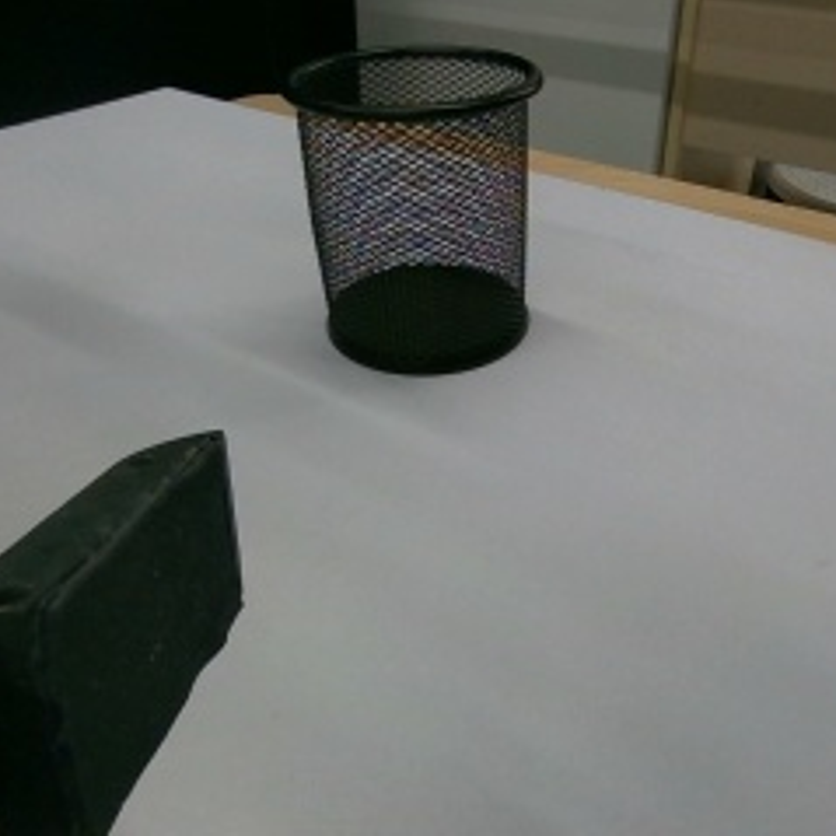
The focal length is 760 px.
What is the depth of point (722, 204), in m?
0.474
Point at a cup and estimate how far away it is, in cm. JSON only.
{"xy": [421, 208], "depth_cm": 25.7}
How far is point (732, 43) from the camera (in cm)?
133.4
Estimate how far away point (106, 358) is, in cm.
29.6
